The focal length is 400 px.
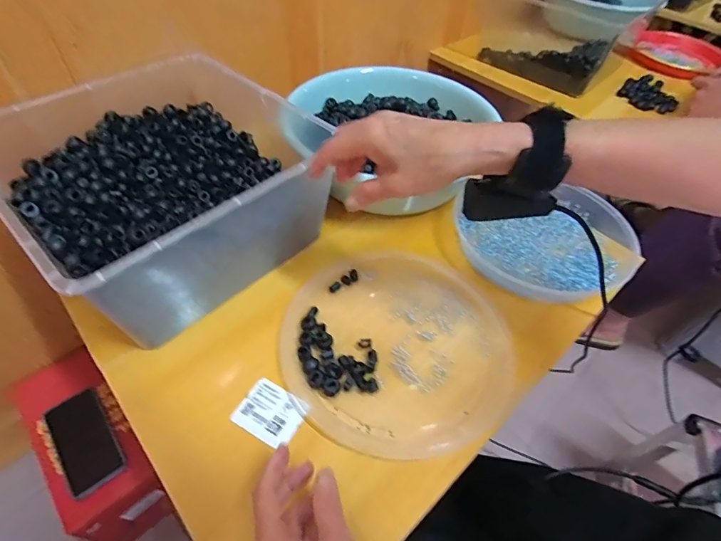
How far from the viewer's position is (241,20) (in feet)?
2.077

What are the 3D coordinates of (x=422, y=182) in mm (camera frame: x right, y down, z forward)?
(46, -65, 299)

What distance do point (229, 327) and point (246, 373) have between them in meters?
0.058

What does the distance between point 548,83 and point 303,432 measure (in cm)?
85.1

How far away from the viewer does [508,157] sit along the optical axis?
10.94 inches

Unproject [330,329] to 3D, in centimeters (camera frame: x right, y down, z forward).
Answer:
(-3.2, 6.5, 43.8)

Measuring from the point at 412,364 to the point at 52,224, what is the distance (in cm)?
38.7

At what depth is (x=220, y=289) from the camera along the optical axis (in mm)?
458

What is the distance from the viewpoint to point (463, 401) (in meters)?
0.396

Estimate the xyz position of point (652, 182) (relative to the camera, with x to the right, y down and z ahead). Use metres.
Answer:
(0.202, -0.061, 0.279)

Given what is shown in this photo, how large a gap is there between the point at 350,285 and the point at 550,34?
93.6cm

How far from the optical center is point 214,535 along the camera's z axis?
313 mm

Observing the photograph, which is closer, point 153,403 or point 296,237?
point 153,403

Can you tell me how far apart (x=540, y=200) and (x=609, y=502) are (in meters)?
0.359

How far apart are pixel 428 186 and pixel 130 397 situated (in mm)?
329

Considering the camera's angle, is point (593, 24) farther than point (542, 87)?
Yes

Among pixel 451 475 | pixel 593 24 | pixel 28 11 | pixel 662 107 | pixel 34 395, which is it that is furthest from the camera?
pixel 593 24

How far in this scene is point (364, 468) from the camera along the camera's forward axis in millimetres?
351

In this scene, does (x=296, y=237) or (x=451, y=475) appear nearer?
(x=451, y=475)

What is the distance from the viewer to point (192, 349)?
41.9cm

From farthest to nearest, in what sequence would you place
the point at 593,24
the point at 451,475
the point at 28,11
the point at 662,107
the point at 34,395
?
the point at 593,24 → the point at 662,107 → the point at 34,395 → the point at 28,11 → the point at 451,475

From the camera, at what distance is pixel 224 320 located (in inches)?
17.49

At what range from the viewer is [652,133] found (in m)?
0.268
